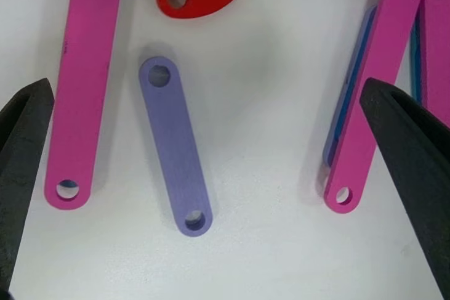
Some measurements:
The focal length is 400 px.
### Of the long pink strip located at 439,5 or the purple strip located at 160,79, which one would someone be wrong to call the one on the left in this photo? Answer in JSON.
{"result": "the long pink strip"}

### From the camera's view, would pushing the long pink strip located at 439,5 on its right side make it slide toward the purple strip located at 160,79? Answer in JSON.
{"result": "yes"}

